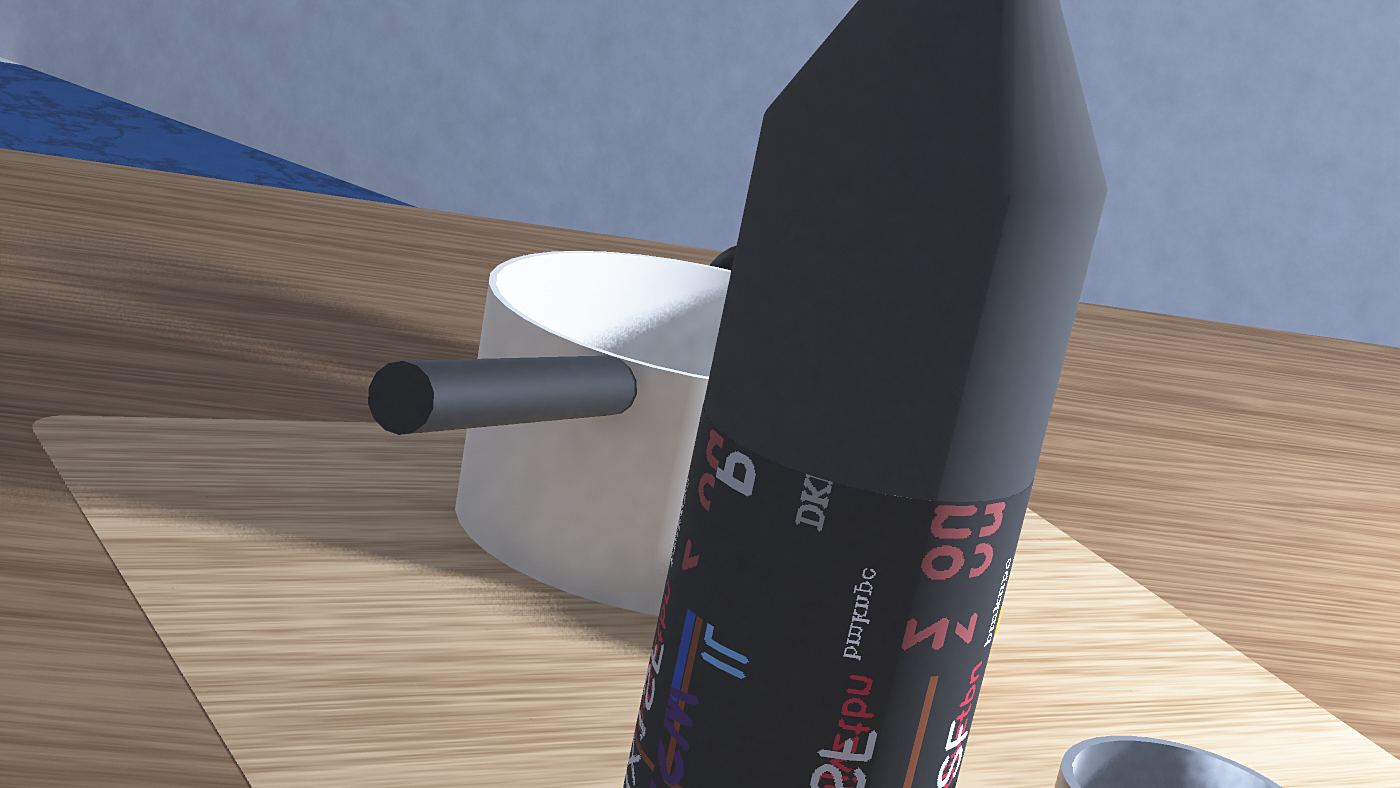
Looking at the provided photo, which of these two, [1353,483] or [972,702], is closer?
[972,702]

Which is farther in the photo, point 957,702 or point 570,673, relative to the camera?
point 570,673

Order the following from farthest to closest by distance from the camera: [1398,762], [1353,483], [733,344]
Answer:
[1353,483] > [1398,762] > [733,344]

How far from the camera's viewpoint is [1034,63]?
21.79 inches

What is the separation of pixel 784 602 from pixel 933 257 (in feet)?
0.312

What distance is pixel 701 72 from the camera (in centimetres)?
417.7

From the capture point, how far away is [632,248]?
1406 mm

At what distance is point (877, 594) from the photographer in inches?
22.55

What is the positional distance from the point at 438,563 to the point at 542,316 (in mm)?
141

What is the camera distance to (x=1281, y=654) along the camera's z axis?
963 millimetres

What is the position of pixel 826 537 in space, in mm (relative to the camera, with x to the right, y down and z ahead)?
(31, 35, 569)

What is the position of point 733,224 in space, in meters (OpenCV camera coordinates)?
(0.060, -0.305, 4.190)

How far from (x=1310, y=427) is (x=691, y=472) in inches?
31.37

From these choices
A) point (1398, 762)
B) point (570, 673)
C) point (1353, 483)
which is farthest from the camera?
point (1353, 483)

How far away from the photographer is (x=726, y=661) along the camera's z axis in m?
0.588

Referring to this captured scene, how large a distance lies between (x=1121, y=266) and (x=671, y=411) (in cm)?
305.9

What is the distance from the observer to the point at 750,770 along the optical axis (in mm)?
590

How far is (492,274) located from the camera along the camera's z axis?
91.7 cm

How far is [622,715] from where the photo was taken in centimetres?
78.1

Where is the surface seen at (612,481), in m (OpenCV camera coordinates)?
(-0.032, 0.032, 0.856)

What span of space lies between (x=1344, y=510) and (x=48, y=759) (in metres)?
0.721

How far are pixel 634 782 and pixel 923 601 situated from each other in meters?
0.101
